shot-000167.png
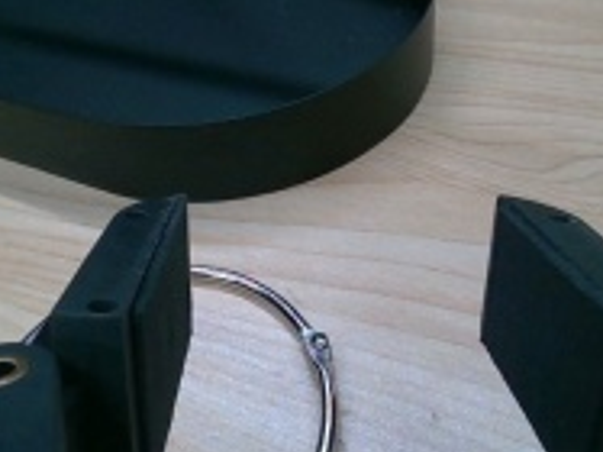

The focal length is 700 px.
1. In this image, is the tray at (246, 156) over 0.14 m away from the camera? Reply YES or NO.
YES.
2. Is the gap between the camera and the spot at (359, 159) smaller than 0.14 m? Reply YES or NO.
NO.
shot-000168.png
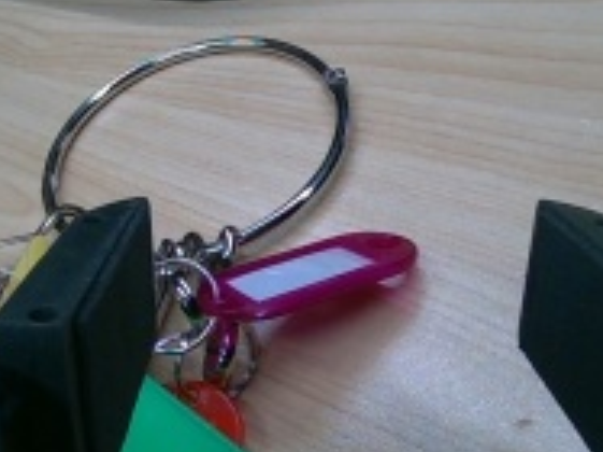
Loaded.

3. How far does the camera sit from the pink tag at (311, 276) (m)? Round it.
Approx. 0.13 m.
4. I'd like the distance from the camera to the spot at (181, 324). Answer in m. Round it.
Approx. 0.14 m.
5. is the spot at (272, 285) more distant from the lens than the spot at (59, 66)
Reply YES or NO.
NO.
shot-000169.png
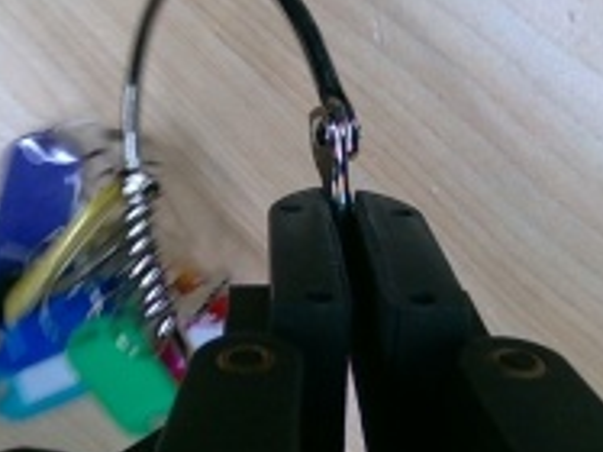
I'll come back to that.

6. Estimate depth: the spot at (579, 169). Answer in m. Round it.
Approx. 0.22 m.
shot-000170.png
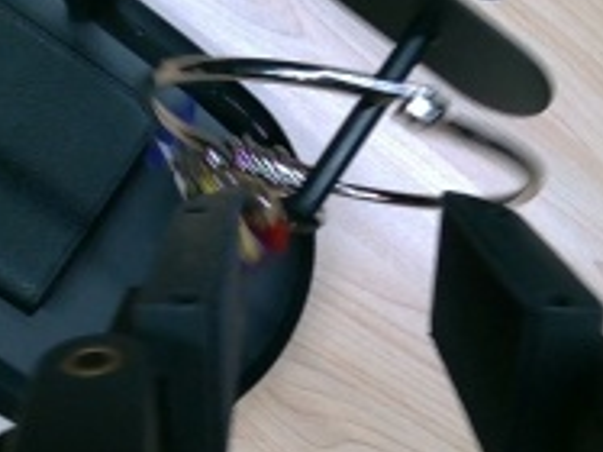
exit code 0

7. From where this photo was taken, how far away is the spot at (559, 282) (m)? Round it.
Approx. 0.08 m.
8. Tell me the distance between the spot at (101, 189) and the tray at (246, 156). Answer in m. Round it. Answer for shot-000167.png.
Approx. 0.05 m.
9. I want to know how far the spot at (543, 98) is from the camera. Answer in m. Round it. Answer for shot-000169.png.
Approx. 0.21 m.
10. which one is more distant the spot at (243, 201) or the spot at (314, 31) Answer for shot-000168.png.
The spot at (314, 31).
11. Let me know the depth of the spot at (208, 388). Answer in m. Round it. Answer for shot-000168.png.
Approx. 0.13 m.
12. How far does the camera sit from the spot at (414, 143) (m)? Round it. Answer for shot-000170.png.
Approx. 0.32 m.
